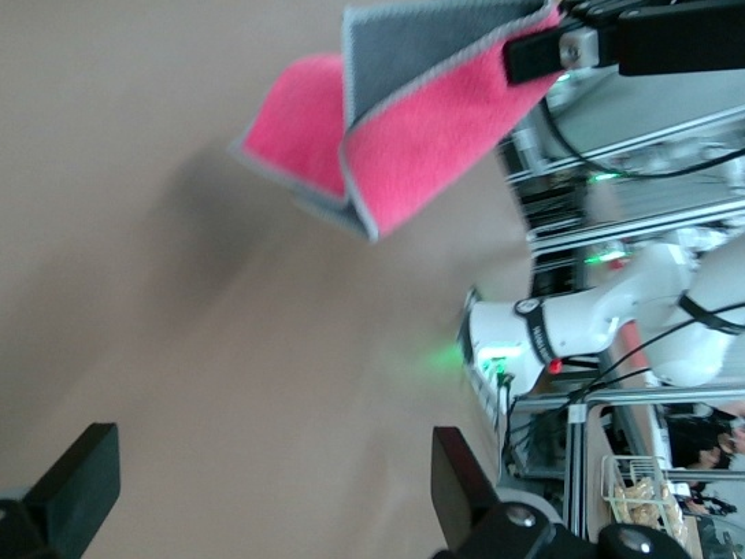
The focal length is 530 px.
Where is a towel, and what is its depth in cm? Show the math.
Location: (369, 128)
Edges: (342, 22), (477, 160)
Apparent size = sqrt((477 - 342)**2 + (160 - 22)**2) = 193 px
True size ~ 10.4 cm
Distance from the camera = focal length * true size / apparent size = 530 * 10.4 / 193 = 28.6 cm
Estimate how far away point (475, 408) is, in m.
1.010
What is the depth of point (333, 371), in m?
0.671
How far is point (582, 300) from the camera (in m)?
0.990
